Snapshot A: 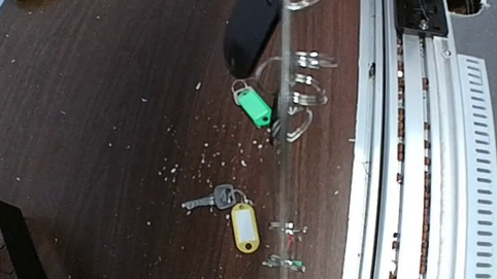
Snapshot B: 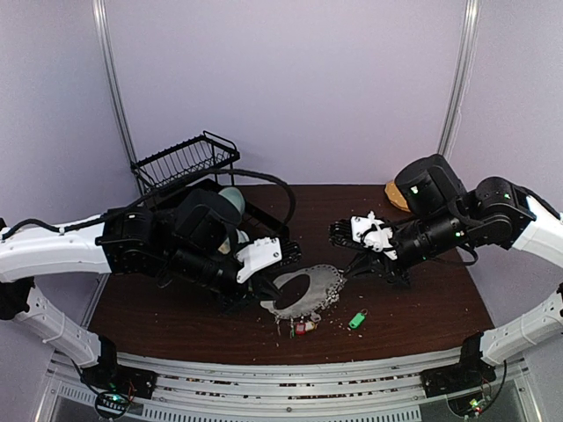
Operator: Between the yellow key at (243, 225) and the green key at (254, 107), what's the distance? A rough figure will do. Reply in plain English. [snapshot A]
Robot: Somewhere around 5 inches.
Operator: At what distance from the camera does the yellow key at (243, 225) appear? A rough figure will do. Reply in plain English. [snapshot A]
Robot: It's about 13 inches away.
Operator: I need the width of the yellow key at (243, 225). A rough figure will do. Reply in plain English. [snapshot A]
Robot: Best guess: 1 inch.
